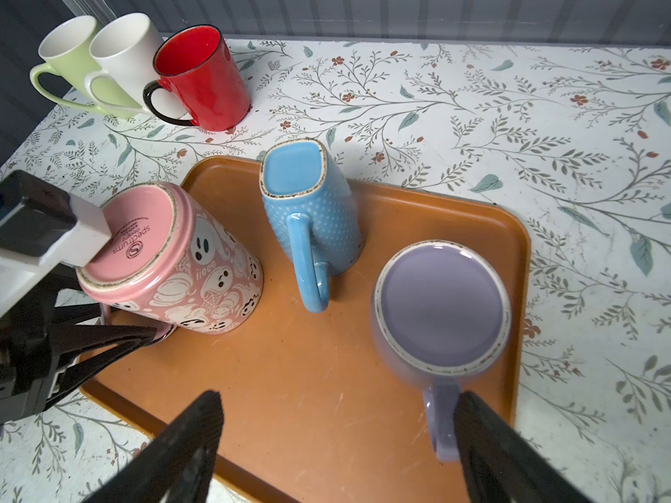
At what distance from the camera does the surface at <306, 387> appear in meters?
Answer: 0.240
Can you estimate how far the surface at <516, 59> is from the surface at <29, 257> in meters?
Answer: 0.483
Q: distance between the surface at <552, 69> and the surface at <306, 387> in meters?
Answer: 0.420
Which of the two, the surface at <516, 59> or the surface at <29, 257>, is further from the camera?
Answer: surface at <516, 59>
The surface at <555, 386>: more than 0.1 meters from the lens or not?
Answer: Yes.
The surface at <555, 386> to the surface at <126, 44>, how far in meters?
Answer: 0.578
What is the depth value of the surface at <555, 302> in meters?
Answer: 0.230
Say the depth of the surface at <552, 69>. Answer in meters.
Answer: 0.321
